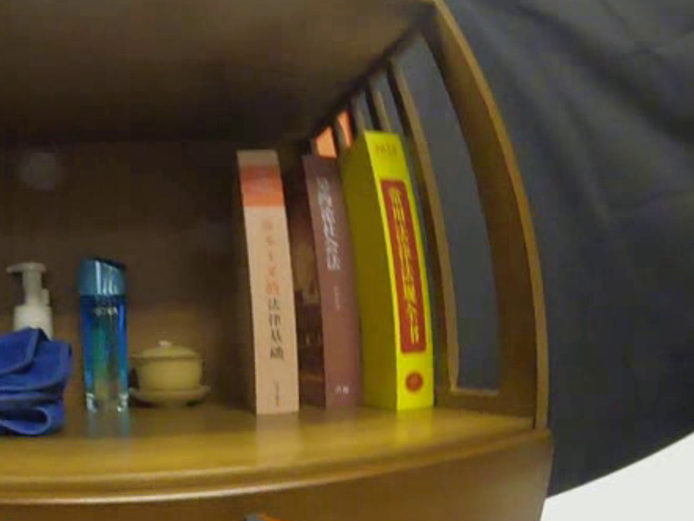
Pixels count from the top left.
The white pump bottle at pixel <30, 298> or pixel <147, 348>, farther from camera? pixel <147, 348>
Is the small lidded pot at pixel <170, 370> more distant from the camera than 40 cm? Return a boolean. true
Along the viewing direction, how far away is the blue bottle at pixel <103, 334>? about 54.6 cm
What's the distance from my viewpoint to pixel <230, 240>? about 70.8 cm
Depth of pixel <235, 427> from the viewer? about 41.1 cm
